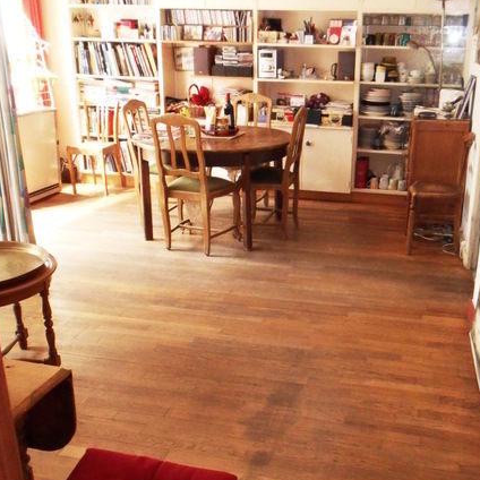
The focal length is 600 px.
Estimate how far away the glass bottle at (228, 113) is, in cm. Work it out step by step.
Edge pixels: (227, 92), (231, 129)
Real span ≈ 31.4 cm
Apparent span = sqrt((231 - 227)^2 + (129 - 92)^2) = 37 px
Distance from the camera = focal length * real span / apparent span = 600 * 31.4 / 37 = 509.2 cm
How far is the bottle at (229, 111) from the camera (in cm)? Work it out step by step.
Edge pixels: (227, 92), (231, 130)
Real span ≈ 31.8 cm
Apparent span = sqrt((231 - 227)^2 + (130 - 92)^2) = 38 px
Distance from the camera = focal length * real span / apparent span = 600 * 31.8 / 38 = 502.1 cm
